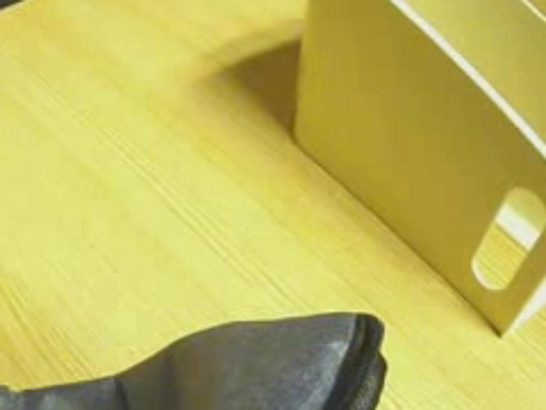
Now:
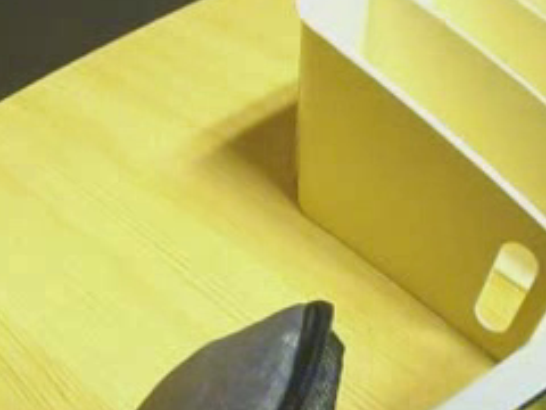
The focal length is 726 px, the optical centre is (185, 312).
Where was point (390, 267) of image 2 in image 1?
[385, 212]
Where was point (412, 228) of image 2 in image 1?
[415, 173]
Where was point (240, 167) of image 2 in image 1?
[236, 94]
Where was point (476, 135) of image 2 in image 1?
[491, 76]
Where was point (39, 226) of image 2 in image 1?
[15, 137]
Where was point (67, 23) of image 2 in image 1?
out of view
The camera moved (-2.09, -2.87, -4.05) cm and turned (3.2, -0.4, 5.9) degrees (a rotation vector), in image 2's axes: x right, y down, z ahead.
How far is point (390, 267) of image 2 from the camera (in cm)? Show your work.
Same point in image 1: (385, 212)
Lens distortion: too large to triangulate
Depth by eye ~ 52.2 cm
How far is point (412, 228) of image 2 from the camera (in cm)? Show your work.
Same point in image 1: (415, 173)
Lens distortion: too large to triangulate
Depth by eye ~ 47.2 cm
